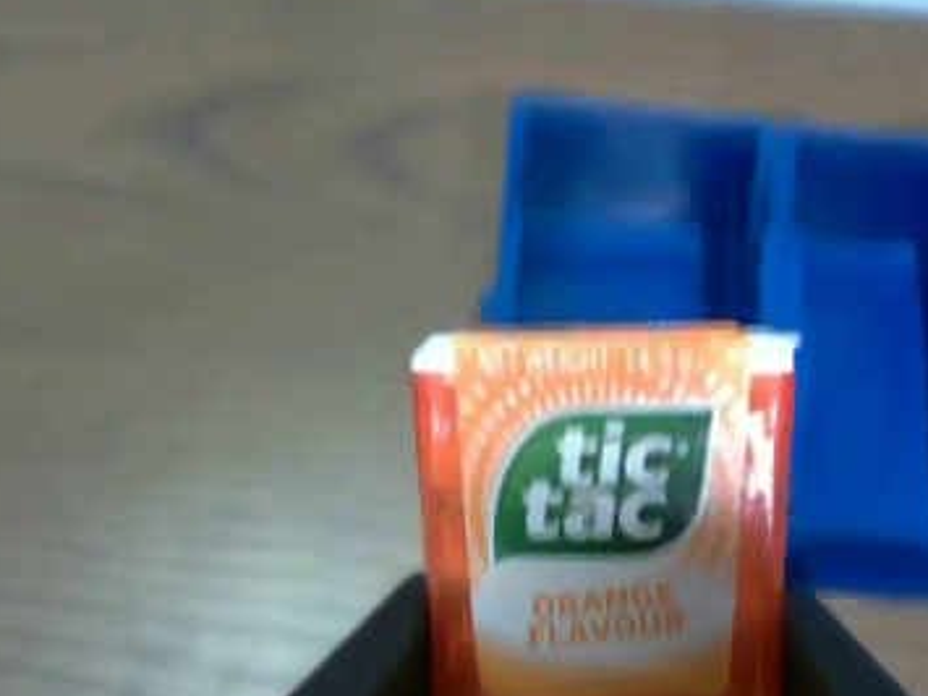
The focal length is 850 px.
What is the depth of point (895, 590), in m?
0.32
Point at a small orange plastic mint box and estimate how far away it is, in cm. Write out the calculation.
Position in the image: (602, 435)
Edges: (427, 557), (782, 557)
Size in the image = 782 - 427 = 355 px
Real size ≈ 3.3 cm
Depth = focal length · real size / size in the image = 850 · 3.3 / 355 = 7.9 cm
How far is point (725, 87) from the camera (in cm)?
41.7
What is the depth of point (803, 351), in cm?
37.5
